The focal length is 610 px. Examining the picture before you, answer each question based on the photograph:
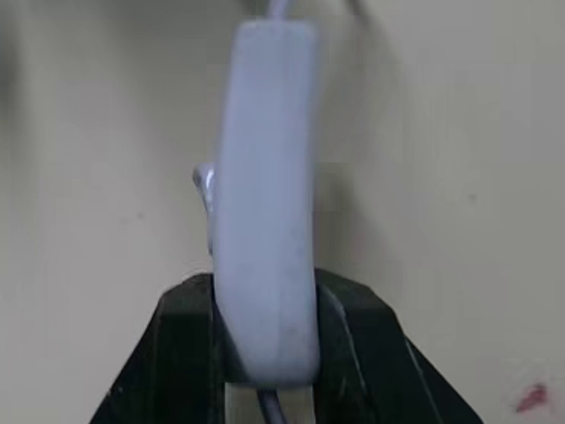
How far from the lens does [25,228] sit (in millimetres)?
138

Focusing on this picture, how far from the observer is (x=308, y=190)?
0.294ft

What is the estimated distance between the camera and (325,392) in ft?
0.254

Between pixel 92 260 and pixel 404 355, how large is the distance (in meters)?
0.083

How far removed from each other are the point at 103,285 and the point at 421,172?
76 millimetres

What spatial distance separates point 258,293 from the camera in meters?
0.083

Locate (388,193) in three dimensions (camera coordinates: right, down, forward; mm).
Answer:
(23, -4, 140)

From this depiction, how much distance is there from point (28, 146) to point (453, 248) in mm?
108

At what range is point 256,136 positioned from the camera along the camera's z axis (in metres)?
0.092

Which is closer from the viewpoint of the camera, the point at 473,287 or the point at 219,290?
the point at 219,290

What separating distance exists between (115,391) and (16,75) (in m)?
0.133

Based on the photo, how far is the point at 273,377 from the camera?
0.081 m

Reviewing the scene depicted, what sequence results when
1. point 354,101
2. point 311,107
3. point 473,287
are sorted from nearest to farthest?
point 311,107
point 473,287
point 354,101

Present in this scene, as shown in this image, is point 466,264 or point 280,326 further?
point 466,264

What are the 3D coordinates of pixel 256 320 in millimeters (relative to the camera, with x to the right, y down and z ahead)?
(-4, 15, 82)

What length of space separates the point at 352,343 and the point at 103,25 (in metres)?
0.146

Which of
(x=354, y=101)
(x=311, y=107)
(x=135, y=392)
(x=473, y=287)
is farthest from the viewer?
(x=354, y=101)

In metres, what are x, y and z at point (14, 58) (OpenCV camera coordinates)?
(-0.081, -0.047, 0.175)

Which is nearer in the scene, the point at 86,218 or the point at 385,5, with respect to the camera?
the point at 86,218

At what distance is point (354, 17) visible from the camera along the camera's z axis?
0.177 meters

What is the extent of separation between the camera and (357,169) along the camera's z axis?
0.145 meters

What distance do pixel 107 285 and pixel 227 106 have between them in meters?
0.055

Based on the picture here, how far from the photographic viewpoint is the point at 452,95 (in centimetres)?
15.8
